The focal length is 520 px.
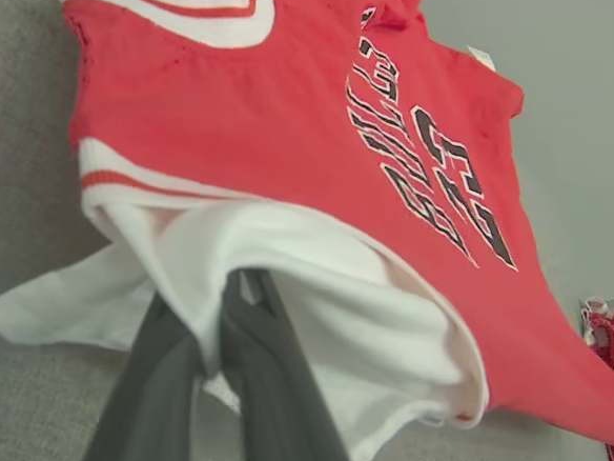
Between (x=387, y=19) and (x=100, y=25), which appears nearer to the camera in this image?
(x=100, y=25)

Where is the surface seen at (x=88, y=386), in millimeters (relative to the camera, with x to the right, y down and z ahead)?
(-65, 47, 147)

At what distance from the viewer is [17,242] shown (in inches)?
5.32

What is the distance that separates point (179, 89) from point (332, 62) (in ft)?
0.381

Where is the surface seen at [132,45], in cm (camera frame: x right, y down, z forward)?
(-5.9, -6.3, 16.6)

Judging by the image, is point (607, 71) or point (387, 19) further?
point (607, 71)

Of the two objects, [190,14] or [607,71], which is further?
[607,71]

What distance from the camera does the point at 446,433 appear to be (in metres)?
0.300

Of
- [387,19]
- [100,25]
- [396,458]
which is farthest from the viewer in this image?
[387,19]

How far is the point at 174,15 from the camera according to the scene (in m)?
0.187

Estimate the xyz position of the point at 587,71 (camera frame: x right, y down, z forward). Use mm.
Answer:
(428, -249, 881)

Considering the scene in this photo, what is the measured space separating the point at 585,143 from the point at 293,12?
0.911 metres

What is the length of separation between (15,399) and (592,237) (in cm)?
131.1

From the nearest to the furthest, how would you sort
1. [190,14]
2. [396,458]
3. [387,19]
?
[190,14], [396,458], [387,19]

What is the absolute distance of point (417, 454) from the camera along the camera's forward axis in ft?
0.908

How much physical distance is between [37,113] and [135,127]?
0.031 meters

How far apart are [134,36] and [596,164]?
1066mm

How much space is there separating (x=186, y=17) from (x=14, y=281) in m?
0.120

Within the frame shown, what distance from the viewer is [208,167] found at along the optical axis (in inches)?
6.50

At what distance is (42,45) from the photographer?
15.1 centimetres

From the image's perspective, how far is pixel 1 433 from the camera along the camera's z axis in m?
0.127

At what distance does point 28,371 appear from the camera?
5.27 inches

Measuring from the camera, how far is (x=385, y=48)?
0.340 m
